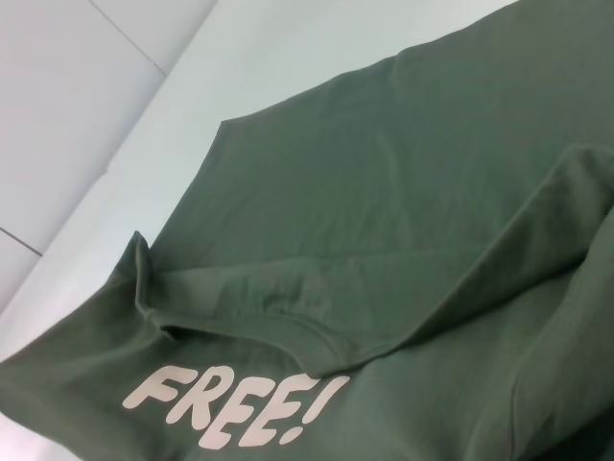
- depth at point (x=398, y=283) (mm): 352
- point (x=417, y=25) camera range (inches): 21.3
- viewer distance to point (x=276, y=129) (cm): 59.0
